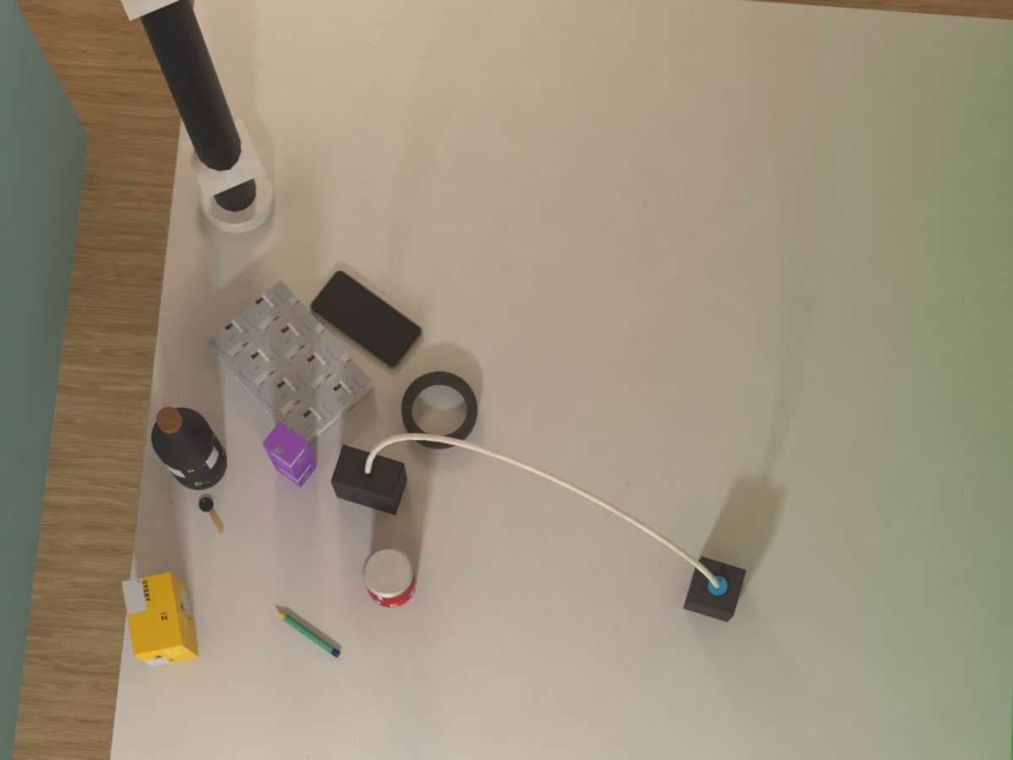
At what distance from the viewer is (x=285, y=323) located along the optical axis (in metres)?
2.978

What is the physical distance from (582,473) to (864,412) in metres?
0.396

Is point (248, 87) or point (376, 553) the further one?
point (248, 87)

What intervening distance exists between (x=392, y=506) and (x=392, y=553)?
0.265ft

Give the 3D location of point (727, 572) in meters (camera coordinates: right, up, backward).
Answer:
(0.290, -0.253, -2.867)

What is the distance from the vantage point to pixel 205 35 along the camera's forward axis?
310.3 cm

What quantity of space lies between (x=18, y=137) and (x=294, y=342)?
75.6 cm

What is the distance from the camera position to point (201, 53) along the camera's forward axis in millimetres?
2566

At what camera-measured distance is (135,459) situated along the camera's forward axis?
151.68 inches

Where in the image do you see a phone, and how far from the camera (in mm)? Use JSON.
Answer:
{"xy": [365, 319], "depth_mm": 3007}

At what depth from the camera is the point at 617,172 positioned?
306.5 centimetres

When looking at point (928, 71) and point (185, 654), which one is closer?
point (185, 654)

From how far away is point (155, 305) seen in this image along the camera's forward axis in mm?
3914

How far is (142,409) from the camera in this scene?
152.45 inches

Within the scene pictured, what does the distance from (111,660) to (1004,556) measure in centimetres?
160.8

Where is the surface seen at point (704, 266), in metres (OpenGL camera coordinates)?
(0.276, 0.158, -3.037)

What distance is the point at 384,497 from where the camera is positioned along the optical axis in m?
2.832

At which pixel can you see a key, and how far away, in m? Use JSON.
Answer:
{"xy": [208, 508], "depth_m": 2.952}
